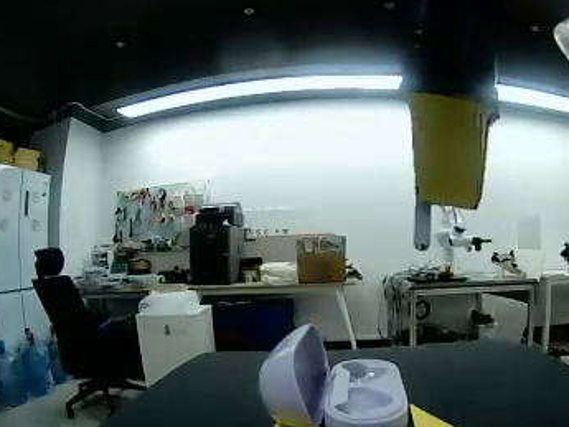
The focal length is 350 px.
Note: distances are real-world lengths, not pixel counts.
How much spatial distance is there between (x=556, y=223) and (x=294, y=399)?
3.72m

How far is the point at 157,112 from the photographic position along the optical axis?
3676 millimetres

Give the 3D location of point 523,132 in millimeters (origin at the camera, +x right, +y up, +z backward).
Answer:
(2366, 959, -2922)

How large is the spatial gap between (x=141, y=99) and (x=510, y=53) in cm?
355.9

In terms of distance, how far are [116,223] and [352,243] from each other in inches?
99.98

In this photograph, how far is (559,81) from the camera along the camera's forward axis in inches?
97.75

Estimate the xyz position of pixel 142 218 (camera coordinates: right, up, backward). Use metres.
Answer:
(-1.502, 0.005, -3.464)

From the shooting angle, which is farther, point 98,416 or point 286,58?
point 286,58

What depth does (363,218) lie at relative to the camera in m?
3.04

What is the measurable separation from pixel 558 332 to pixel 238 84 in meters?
3.95

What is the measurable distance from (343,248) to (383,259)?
0.67m

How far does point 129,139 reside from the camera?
370.8cm

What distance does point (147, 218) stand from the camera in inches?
135.68

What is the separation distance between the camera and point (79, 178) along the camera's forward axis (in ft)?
11.04

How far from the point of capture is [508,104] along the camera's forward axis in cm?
300.7

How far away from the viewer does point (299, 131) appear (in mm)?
3314

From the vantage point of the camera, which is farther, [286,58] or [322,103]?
[322,103]

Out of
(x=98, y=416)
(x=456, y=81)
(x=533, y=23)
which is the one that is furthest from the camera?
(x=533, y=23)

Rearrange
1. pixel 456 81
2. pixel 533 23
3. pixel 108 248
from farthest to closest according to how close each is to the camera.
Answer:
pixel 108 248
pixel 533 23
pixel 456 81

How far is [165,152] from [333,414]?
3.79 metres

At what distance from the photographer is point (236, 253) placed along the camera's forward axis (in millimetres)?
2846

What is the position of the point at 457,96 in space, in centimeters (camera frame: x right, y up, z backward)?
(4.5, 3.4, -8.3)

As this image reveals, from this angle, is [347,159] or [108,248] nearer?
[347,159]
